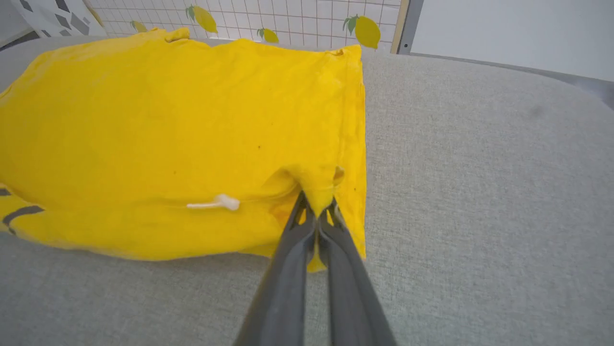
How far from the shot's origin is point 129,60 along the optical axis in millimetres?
292

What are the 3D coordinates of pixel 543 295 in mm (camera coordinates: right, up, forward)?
(139, -73, 132)

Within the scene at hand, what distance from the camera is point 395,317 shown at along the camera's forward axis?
12.9cm

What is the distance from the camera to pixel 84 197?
0.17 m

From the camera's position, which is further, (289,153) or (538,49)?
(538,49)

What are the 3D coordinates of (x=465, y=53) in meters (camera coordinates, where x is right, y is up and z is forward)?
(0.575, 0.428, 0.845)

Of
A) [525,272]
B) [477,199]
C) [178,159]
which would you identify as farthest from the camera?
[178,159]

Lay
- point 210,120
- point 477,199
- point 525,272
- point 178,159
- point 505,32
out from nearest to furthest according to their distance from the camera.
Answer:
point 525,272, point 477,199, point 178,159, point 210,120, point 505,32

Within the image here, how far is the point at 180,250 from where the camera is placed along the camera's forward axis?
148 millimetres

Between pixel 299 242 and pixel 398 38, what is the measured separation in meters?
0.83

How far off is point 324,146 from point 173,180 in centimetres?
12.1

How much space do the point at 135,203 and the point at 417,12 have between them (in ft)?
2.91

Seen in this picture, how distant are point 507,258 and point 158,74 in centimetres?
36.4

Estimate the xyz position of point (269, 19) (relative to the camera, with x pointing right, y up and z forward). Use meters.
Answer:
(-0.125, 0.510, 0.791)

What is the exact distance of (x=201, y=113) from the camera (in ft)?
0.76

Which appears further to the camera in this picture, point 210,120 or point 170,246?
point 210,120

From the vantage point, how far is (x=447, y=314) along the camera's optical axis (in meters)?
0.13

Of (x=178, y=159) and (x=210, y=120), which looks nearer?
(x=178, y=159)

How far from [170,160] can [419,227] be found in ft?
0.64

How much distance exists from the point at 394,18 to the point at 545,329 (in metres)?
0.78

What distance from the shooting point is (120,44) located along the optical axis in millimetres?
330

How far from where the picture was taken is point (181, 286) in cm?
14.3

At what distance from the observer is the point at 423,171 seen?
0.19 m
